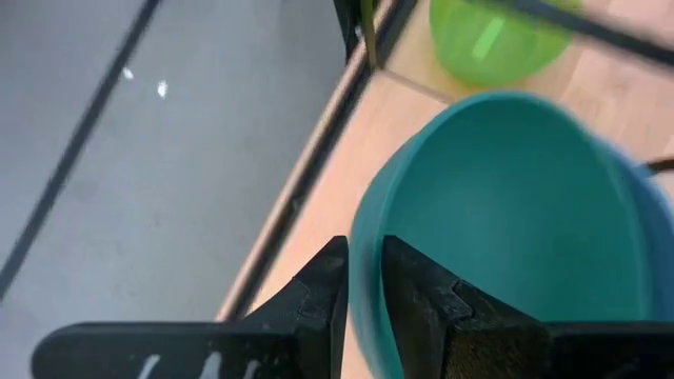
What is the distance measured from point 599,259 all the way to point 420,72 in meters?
0.210

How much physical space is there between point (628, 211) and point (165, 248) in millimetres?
1362

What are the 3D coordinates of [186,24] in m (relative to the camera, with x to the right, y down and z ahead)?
(-0.590, -0.650, 1.304)

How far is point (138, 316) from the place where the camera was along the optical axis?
1256 mm

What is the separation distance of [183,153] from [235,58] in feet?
1.321

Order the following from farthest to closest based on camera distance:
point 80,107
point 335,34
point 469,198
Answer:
point 80,107 > point 335,34 > point 469,198

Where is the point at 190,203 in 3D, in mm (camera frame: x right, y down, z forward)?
(-553, 39, 1256)

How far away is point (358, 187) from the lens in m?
0.273

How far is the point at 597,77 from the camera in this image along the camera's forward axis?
29.8 cm

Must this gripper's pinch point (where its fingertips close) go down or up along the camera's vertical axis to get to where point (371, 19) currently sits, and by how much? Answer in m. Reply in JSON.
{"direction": "up", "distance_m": 0.129}

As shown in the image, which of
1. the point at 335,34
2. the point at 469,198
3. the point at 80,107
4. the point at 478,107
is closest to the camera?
the point at 478,107

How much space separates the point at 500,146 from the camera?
16.4 cm

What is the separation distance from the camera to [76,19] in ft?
4.514

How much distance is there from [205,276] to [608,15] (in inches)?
49.69

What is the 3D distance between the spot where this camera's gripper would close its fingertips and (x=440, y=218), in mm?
66

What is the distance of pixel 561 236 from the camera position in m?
0.176

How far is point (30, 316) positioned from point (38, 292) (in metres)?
0.098

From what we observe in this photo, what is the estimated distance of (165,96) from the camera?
1.299 m

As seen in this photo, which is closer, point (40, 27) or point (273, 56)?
point (273, 56)

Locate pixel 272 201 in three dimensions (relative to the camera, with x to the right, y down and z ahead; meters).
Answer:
(-0.239, 0.030, 1.208)

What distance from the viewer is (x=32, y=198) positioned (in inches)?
53.23

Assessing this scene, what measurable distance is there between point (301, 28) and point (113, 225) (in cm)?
102.8

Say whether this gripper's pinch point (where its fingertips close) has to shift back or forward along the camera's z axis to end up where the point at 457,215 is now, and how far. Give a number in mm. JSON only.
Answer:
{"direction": "forward", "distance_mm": 59}

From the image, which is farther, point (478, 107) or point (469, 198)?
point (469, 198)

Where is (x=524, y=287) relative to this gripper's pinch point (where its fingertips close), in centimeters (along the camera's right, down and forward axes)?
(8.6, 3.0, 6.7)

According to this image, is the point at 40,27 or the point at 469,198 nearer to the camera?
the point at 469,198

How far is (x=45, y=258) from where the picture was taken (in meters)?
1.325
